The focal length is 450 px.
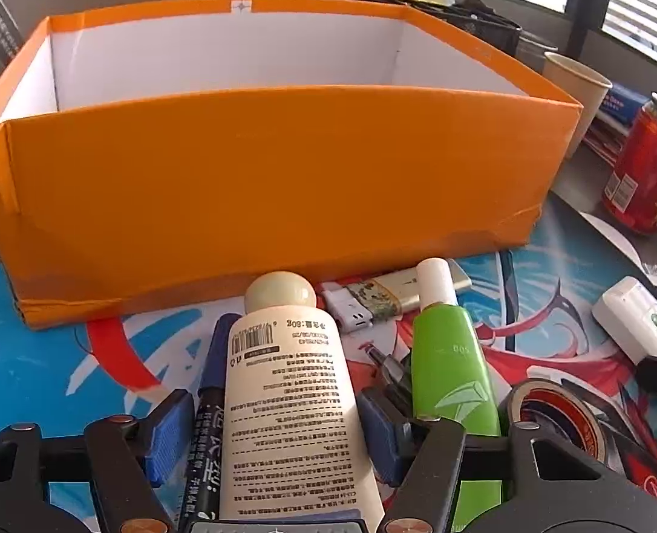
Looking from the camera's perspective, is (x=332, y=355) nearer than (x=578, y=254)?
Yes

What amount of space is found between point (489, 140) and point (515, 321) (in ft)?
0.32

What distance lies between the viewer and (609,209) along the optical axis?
0.34 metres

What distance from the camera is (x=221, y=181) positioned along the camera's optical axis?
15.9 cm

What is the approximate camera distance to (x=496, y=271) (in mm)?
254

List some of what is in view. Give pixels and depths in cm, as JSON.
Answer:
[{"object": "cream tube", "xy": [296, 403], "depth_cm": 12.0}, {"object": "orange box", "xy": [265, 174], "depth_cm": 16.4}]

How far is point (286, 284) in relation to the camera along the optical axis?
15.7cm

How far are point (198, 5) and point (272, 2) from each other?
0.06 m

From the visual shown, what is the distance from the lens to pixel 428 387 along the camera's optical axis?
0.16 meters

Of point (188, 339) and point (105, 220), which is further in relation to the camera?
point (188, 339)

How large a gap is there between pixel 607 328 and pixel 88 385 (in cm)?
27.5

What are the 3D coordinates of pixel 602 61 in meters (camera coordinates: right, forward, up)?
(0.419, 0.534, 0.306)

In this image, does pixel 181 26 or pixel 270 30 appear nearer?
pixel 181 26

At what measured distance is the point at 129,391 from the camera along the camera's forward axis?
16.5 cm

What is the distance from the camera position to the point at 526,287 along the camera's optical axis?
0.25 metres

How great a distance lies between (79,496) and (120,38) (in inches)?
11.25

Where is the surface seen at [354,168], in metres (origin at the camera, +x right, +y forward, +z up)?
(0.011, 0.177, 0.039)

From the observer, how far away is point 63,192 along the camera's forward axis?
136 mm
